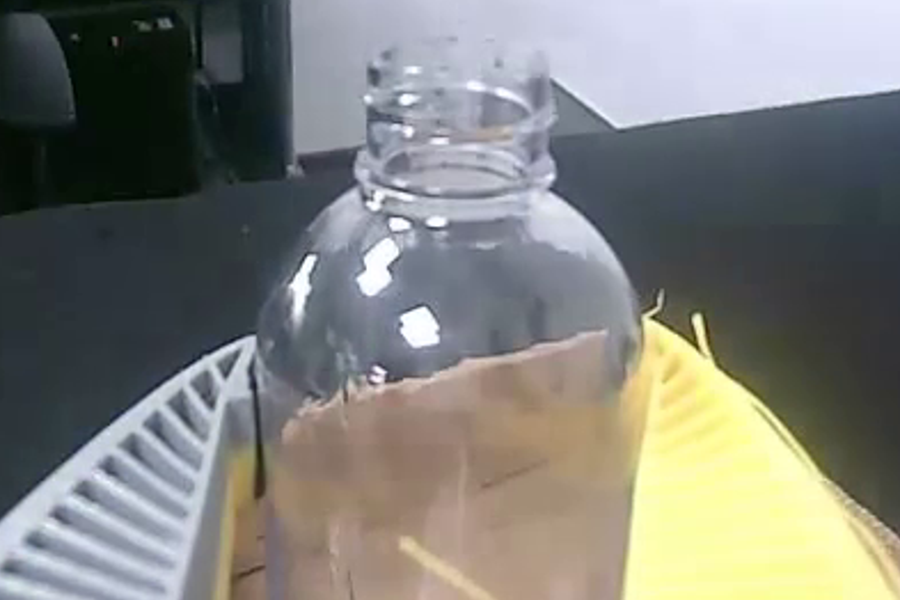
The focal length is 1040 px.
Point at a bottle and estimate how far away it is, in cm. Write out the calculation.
Location: (452, 392)
Endpoints: (257, 388), (640, 388)
Span in pixels = 640 - 257 = 383 px
Real span ≈ 4.1 cm
Distance from the camera = focal length × real span / span in pixels = 1040 × 4.1 / 383 = 11.1 cm
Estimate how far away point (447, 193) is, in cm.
11.0
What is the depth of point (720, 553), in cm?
9.0
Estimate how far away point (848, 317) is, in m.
0.431
